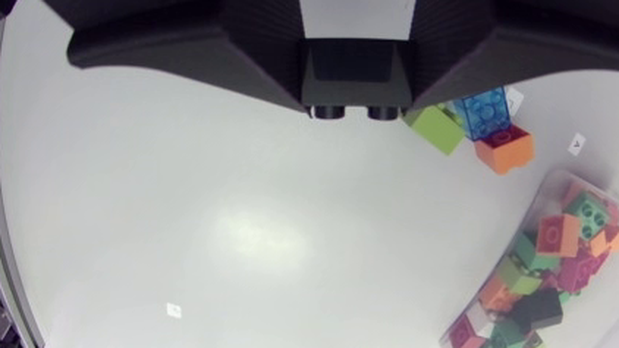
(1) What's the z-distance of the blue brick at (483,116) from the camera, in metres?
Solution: Approx. 0.190 meters
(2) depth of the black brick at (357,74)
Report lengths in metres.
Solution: Approx. 0.092 meters
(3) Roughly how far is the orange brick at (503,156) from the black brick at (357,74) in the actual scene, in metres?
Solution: Approx. 0.146 meters
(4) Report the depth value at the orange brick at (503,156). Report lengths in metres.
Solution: Approx. 0.186 meters
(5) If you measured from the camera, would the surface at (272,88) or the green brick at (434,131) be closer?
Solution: The surface at (272,88)
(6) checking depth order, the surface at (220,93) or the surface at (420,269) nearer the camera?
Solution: The surface at (220,93)
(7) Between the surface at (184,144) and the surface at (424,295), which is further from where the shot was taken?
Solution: The surface at (424,295)
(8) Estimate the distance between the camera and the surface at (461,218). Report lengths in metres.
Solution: Approx. 0.241 meters
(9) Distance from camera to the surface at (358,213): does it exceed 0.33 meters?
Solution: Nope
